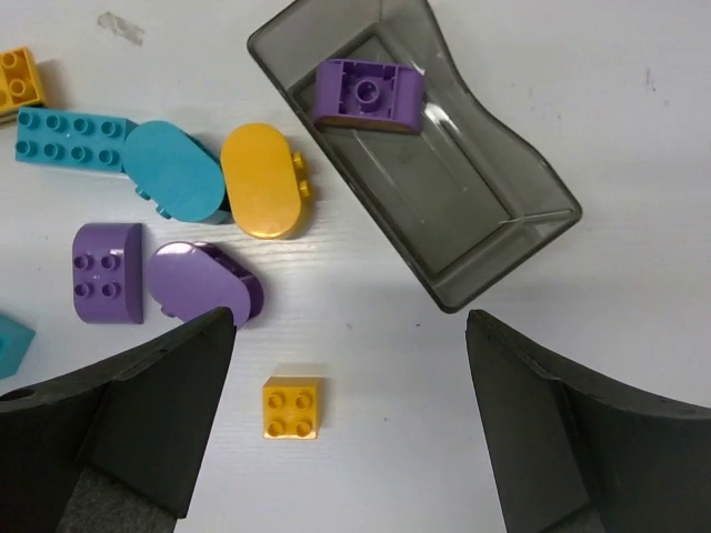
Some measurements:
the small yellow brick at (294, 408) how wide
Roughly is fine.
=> approx. 3 cm
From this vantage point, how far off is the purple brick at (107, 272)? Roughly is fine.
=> approx. 25 cm
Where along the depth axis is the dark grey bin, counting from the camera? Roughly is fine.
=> approx. 26 cm
